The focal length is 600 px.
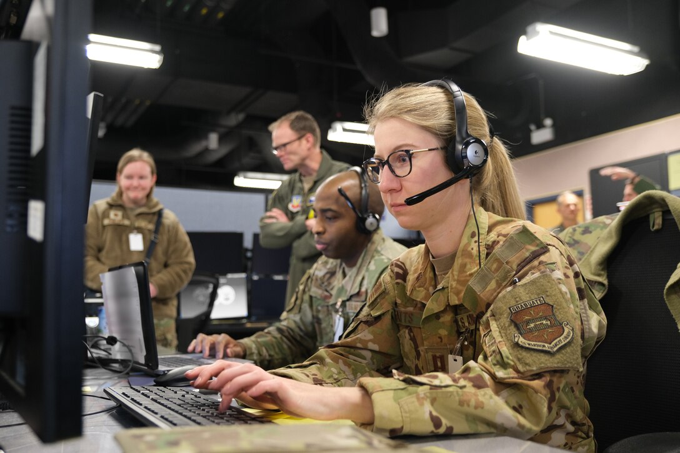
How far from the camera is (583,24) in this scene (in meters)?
5.60

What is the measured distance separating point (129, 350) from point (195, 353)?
38cm

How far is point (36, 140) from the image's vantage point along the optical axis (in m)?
0.52

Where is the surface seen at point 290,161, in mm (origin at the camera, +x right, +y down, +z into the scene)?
(-254, -336, 3080)

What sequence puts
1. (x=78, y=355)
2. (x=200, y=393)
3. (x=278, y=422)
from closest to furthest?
(x=78, y=355), (x=278, y=422), (x=200, y=393)

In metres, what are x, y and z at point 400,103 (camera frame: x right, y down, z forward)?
(0.11, -0.23, 1.12)

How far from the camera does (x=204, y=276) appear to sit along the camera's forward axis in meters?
4.07

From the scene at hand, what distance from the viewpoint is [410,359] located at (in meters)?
1.12

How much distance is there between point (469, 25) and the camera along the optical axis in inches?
216

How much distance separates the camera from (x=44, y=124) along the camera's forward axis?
497 mm

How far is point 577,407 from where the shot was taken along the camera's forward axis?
890 mm

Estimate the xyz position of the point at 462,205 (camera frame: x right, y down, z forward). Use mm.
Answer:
(232, -39, 1123)

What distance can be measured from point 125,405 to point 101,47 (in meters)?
4.33

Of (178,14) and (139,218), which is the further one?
(178,14)

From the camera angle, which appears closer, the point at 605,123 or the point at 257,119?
the point at 605,123

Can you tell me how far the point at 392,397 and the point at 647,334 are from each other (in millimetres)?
603

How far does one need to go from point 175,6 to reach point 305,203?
142 inches

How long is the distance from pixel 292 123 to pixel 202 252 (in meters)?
2.42

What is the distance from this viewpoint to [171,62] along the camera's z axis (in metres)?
6.24

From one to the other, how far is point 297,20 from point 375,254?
486cm

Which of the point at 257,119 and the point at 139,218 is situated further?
the point at 257,119

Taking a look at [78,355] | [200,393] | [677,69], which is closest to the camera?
[78,355]

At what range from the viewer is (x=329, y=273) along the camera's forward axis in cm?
205
